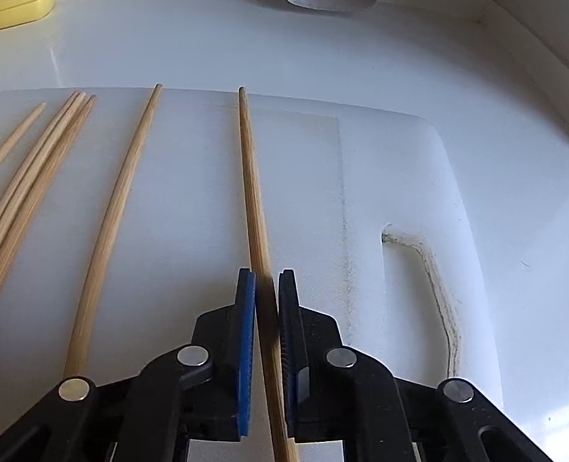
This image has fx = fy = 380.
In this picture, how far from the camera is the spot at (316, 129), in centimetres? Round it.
19 centimetres
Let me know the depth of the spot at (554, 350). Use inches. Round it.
5 inches
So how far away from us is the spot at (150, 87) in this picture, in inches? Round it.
9 inches
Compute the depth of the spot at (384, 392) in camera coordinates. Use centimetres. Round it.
7 centimetres
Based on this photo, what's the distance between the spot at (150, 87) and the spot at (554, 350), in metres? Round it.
0.28 metres
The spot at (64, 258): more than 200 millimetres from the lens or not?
no
